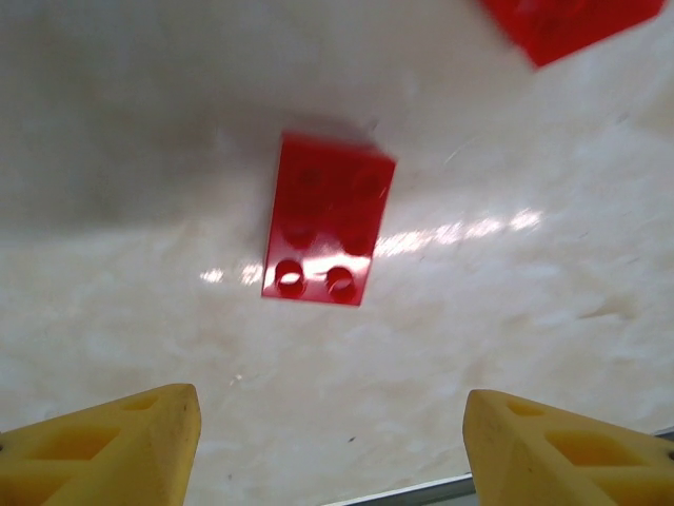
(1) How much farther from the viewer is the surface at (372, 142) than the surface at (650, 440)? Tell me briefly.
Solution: Looks like 6.1 centimetres.
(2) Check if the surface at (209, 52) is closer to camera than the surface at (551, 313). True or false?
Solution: True
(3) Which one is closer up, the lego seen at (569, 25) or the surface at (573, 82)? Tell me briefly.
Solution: Closer: the lego seen at (569, 25)
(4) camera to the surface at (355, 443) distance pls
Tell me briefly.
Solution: 18.6 centimetres, roughly.
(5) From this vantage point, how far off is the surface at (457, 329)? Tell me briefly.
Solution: Roughly 16.6 centimetres from the viewpoint.
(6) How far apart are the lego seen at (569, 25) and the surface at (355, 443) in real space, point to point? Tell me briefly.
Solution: I'd say 17.2 centimetres.
